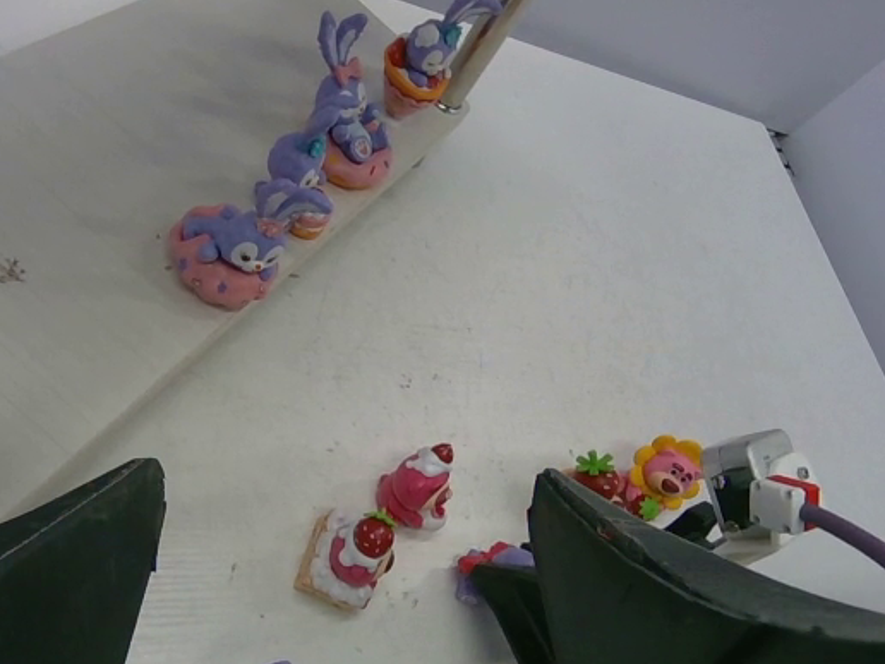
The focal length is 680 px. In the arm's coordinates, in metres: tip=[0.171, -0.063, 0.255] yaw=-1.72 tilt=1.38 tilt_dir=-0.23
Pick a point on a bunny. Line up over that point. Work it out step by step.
Bunny: pixel (357, 129)
Where the gripper would land: (167, 632)
Gap right in the picture ~ 0.058 m
Gap up in the picture ~ 0.300 m
Picture right, in the arm's axes = (cos(yaw), sin(yaw)) = (cos(-1.72), sin(-1.72)) = (-0.149, -0.989)
Picture up, in the arm's axes = (-sin(yaw), cos(yaw)) = (0.989, -0.149)
Move = gap right * picture right + gap up * picture up = 0.058 * (-0.149, -0.989) + 0.300 * (0.989, -0.149) = (0.288, -0.102) m
Goal = tip + move = (0.171, -0.063) + (0.288, -0.102) = (0.459, -0.165) m
Distance to move = sqrt(0.288**2 + (-0.102)**2) = 0.306 m
Lined up already (within 0.02 m)? 0.306 >= 0.02, so no
